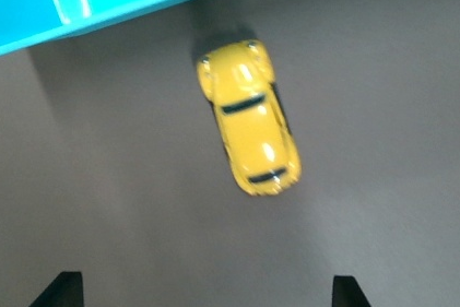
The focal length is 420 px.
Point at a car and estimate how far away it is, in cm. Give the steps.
Position in the image: (250, 115)
Opposite edges: (225, 44), (279, 193)
Size in pixels = √((279 − 225)² + (193 − 44)²) = 158 px
Actual size ≈ 10.1 cm
Depth = focal length × actual size / size in pixels = 420 × 10.1 / 158 = 26.8 cm
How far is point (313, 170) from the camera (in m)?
0.314
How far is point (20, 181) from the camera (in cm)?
32.3
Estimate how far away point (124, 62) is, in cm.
29.8
